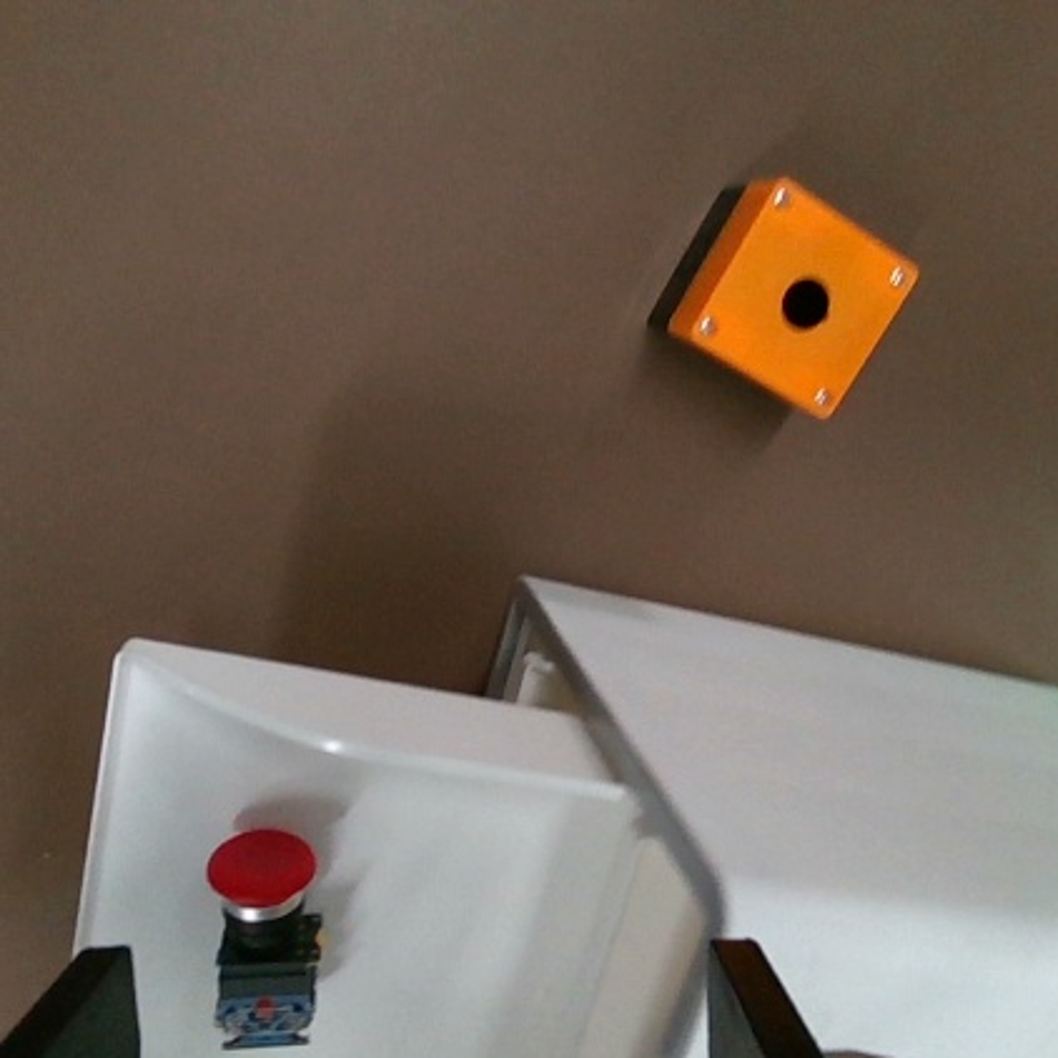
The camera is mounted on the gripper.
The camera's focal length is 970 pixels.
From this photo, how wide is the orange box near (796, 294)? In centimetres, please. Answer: 8.6 centimetres.
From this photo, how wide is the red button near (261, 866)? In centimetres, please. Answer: 3.6 centimetres.
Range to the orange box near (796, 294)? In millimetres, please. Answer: 424 millimetres.
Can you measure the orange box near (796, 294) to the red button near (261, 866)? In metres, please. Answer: 0.324 metres.
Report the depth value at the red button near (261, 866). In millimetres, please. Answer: 341 millimetres.
